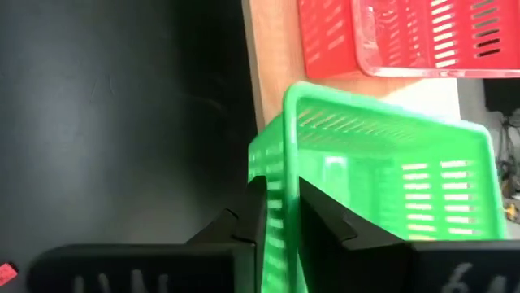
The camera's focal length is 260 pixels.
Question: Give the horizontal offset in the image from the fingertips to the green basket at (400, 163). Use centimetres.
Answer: Right 9.4 centimetres.

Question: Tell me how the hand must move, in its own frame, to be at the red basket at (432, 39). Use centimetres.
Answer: Right 13.0 centimetres, up 6.1 centimetres, forward 13.2 centimetres.

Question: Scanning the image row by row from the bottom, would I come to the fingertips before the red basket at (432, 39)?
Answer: Yes.

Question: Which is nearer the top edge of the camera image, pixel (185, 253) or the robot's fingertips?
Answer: The robot's fingertips.

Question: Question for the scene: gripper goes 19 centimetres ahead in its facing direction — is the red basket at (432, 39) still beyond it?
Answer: No.

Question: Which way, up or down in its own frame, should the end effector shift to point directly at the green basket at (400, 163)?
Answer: Down.

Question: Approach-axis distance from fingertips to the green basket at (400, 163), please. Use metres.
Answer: 0.082 metres.

